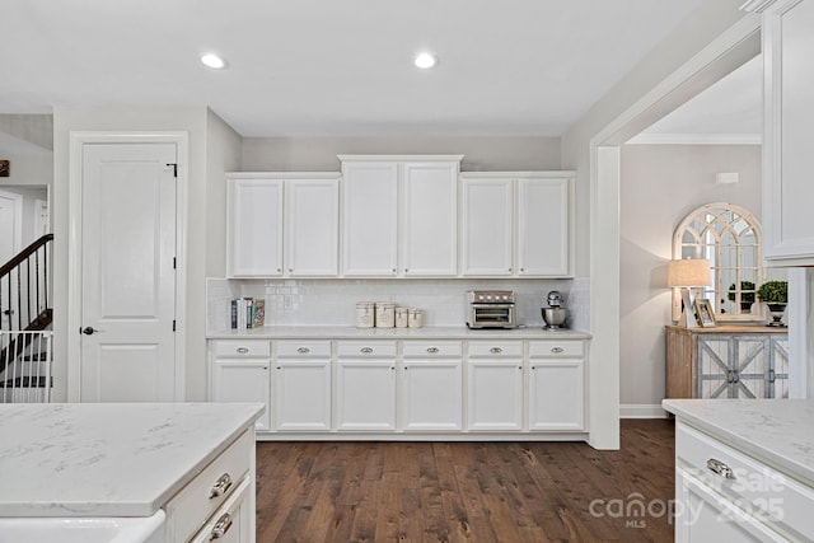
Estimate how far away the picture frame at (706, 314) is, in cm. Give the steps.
Edges: (700, 298), (707, 327)
Physical size ≈ 27.5 cm
Apparent size = √((707 - 700)² + (327 - 298)²) = 30 px
Focal length ≈ 510 px
Depth = focal length · physical size / apparent size = 510 · 27.5 / 30 = 467.5 cm
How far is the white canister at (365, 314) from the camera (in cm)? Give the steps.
Edges: (365, 301), (365, 328)
Physical size ≈ 23.7 cm
Apparent size = 328 - 301 = 27 px
Depth = focal length · physical size / apparent size = 510 · 23.7 / 27 = 447.7 cm
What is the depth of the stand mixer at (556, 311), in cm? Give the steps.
Edges: (554, 290), (554, 329)
Physical size ≈ 34.1 cm
Apparent size = 329 - 290 = 39 px
Depth = focal length · physical size / apparent size = 510 · 34.1 / 39 = 445.9 cm
